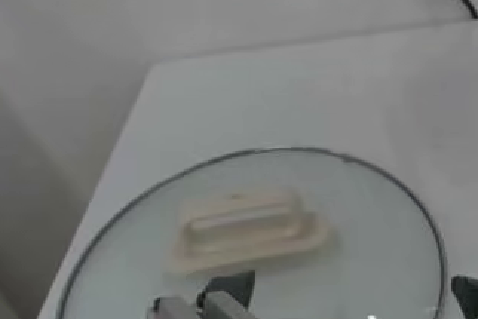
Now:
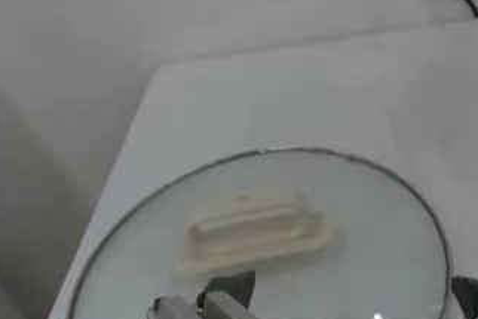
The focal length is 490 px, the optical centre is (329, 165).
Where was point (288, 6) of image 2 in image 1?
[286, 5]
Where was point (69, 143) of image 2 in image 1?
[62, 140]
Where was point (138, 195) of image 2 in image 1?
[132, 193]
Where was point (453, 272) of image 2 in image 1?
[449, 272]
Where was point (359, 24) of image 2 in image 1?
[357, 24]
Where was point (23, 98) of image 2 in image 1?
[16, 94]
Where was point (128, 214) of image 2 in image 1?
[121, 212]
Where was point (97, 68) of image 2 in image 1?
[92, 65]
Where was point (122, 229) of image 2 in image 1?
[114, 227]
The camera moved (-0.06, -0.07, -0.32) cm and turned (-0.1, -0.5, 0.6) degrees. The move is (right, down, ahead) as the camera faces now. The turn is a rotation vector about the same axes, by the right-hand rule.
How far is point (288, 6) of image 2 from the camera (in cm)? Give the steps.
Match in image 1: (286, 5)
Lens distortion: small
Without the rotation = (286, 5) rotated by (0.1, 0.5, -0.6) degrees = (289, 5)
Parallax in x = 289 − 288 = 1 px, too small to triangulate
Depth ≈ 64.2 cm
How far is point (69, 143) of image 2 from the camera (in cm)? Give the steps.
Match in image 1: (62, 140)
Lens distortion: small
Without the rotation = (62, 140) rotated by (0.1, 0.5, -0.6) degrees = (67, 142)
Parallax in x = 67 − 69 = -2 px, too small to triangulate
Depth ≈ 70.8 cm
